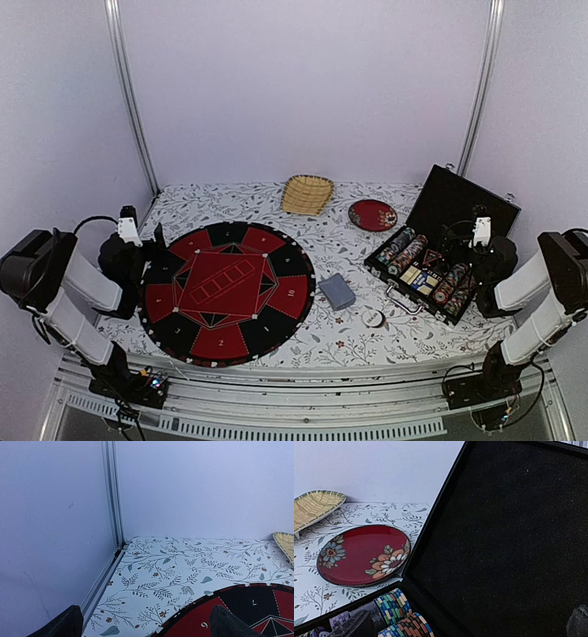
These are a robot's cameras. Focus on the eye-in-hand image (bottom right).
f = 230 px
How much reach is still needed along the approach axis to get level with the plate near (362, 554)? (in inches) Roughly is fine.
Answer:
approx. 9 in
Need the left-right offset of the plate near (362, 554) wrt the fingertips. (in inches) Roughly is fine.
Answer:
7 in left
